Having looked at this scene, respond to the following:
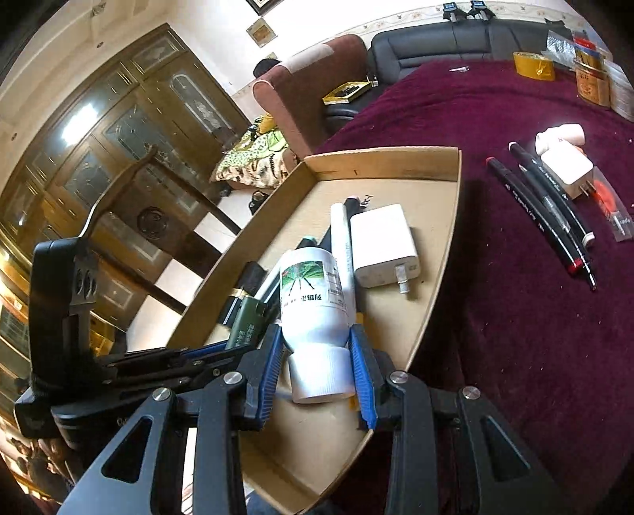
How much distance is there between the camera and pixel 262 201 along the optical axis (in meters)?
1.82

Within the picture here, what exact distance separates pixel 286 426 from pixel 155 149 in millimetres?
871

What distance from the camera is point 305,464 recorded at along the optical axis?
123 mm

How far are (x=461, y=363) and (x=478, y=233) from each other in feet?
0.35

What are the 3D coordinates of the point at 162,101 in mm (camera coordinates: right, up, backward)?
(-1845, 1976, -1977)

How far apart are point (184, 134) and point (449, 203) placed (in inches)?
125.01

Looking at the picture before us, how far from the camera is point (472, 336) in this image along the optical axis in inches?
5.08

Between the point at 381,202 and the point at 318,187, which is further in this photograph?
the point at 318,187

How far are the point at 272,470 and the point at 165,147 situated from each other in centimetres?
317.1

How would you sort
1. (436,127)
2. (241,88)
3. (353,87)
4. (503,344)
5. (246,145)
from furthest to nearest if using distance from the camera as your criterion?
1. (241,88)
2. (246,145)
3. (353,87)
4. (436,127)
5. (503,344)

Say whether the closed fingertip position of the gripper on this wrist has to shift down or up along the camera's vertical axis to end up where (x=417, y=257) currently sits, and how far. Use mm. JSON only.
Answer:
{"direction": "up", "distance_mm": 42}

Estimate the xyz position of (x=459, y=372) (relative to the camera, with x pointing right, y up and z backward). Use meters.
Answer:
(0.087, -0.065, -0.120)

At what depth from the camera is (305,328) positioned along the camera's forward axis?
108 mm

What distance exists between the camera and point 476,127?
23.7 centimetres

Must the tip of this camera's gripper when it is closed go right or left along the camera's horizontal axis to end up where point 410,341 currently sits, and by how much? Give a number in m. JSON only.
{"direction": "right", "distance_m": 0.061}

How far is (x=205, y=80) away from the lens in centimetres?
221.3

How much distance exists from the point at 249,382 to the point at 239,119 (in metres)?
3.50

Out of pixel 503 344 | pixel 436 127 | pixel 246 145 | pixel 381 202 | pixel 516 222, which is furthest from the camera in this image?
pixel 246 145

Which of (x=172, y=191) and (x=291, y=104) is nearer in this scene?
(x=291, y=104)

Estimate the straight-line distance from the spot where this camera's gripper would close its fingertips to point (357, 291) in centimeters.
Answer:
6.8

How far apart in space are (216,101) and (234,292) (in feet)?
10.87

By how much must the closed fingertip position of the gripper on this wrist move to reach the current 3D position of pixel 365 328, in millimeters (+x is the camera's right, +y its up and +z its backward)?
(34, -7, -38)

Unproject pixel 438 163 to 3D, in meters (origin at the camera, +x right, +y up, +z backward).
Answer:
(0.120, 0.101, -0.202)

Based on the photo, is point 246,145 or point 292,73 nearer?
point 292,73

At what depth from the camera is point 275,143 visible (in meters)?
1.58

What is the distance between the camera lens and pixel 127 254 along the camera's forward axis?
2191 millimetres

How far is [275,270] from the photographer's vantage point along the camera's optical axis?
22.3cm
